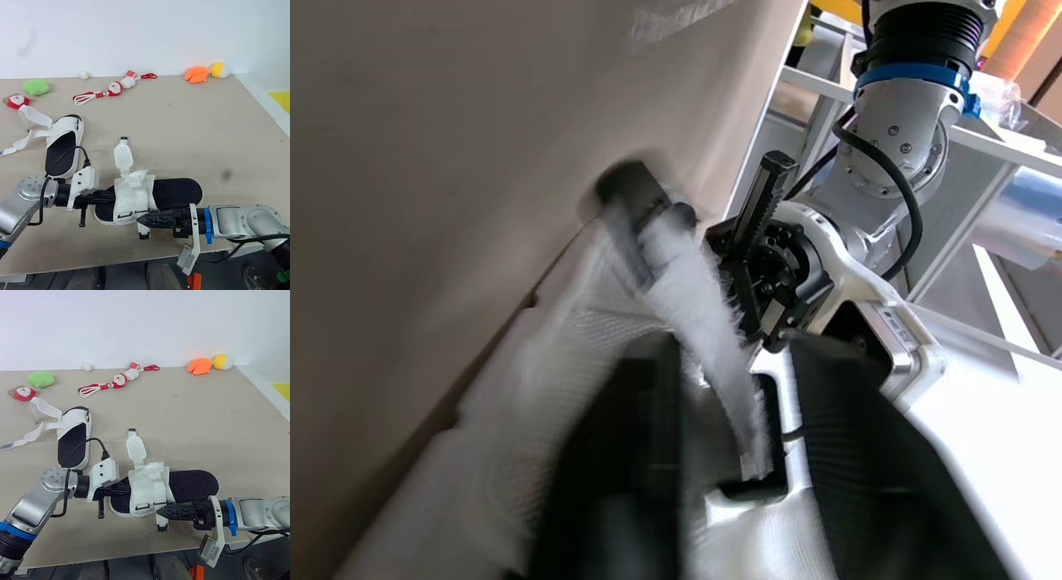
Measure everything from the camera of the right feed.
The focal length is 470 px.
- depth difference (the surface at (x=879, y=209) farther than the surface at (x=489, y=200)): 16.9 cm.
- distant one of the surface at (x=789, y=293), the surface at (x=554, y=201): The surface at (x=789, y=293).
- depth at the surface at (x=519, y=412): 9.1 cm.
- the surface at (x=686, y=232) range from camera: 10.6 cm.
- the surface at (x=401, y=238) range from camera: 6.4 cm.
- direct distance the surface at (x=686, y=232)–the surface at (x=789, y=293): 10.9 cm.
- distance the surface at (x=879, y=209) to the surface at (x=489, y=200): 22.1 cm.
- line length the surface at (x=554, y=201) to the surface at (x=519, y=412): 4.6 cm.
